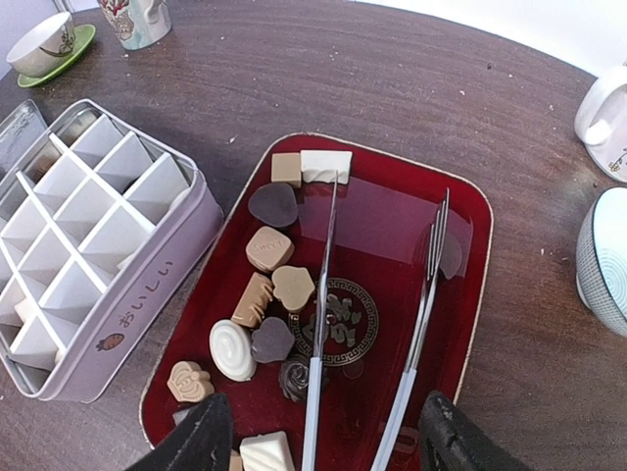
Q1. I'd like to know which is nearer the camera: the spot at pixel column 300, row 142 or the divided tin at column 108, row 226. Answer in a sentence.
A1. Pretty sure it's the divided tin at column 108, row 226.

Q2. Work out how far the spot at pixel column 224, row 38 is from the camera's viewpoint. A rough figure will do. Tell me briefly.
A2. Approximately 34cm.

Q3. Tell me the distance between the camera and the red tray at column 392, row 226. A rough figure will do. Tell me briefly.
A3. Close to 23cm.

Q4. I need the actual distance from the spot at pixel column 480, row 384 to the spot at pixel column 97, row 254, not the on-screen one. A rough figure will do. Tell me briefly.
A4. Just about 26cm.

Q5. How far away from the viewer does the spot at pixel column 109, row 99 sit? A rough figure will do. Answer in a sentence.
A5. I'd estimate 31cm.

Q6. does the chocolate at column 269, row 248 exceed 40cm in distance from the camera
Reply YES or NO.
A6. NO.

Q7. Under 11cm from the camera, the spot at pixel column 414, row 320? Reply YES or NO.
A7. NO.

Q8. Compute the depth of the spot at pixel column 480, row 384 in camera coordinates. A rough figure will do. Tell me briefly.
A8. Around 18cm.

